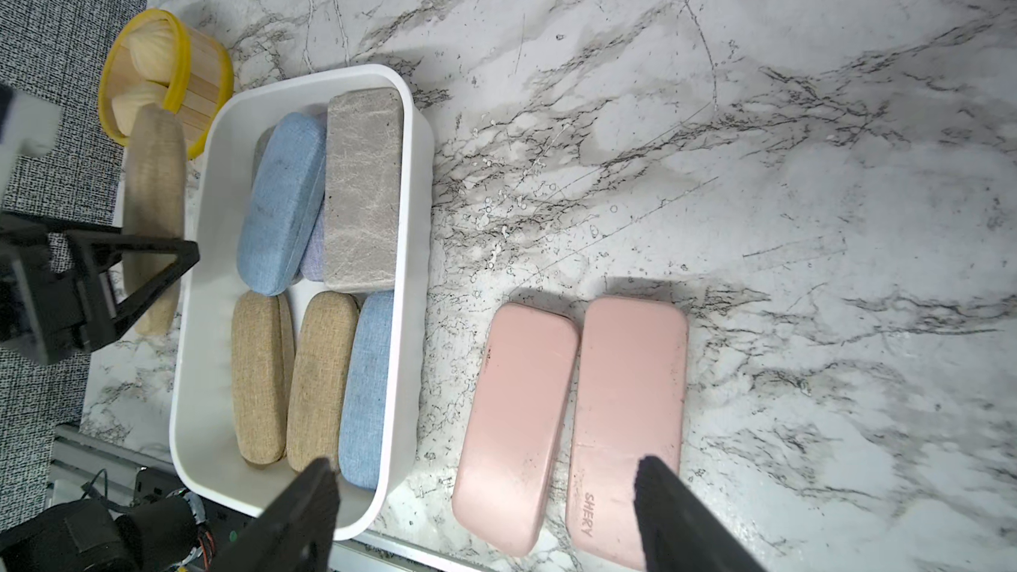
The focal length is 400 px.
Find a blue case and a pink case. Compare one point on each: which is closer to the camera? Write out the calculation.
Blue case: at (290, 173), depth ≈ 35.9 cm
Pink case: at (530, 351), depth ≈ 30.8 cm
Compare the depths: 30.8 < 35.9
Closer: pink case
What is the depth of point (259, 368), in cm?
39.2
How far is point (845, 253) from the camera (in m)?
0.266
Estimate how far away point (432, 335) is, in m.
0.378
